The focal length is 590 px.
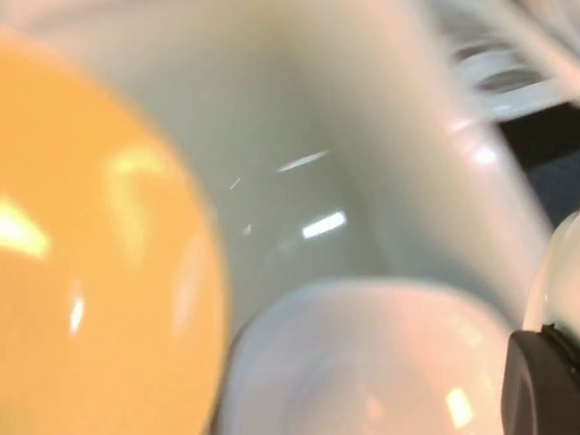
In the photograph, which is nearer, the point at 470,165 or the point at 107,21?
the point at 470,165

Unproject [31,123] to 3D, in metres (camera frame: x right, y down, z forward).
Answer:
(-0.100, -0.037, 0.242)

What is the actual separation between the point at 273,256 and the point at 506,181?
16.9cm

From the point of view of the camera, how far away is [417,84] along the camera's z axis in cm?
26.7

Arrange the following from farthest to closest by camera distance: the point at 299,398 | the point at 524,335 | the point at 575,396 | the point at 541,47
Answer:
the point at 541,47 → the point at 299,398 → the point at 524,335 → the point at 575,396

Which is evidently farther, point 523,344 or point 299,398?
point 299,398

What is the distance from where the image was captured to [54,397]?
0.786 ft

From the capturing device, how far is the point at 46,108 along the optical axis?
236 millimetres

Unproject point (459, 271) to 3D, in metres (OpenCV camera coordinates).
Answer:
(0.086, 0.028, 0.291)

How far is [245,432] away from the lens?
0.730 ft

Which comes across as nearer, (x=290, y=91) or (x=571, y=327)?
(x=571, y=327)

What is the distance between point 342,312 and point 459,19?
19.4cm

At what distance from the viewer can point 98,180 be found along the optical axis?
0.802 ft

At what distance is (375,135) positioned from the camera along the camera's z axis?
1.098 ft

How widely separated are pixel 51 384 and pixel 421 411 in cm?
14.9

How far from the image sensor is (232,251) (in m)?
0.373

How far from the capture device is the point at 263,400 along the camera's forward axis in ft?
0.751

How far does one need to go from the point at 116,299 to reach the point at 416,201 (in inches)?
6.34

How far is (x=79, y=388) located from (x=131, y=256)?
0.177ft

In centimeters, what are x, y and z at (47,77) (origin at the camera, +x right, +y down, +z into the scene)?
(-9.0, -5.2, 23.0)

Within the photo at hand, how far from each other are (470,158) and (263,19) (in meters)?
0.220

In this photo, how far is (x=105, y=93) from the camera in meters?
0.223

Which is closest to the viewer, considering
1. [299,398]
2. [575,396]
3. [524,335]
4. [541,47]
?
[575,396]
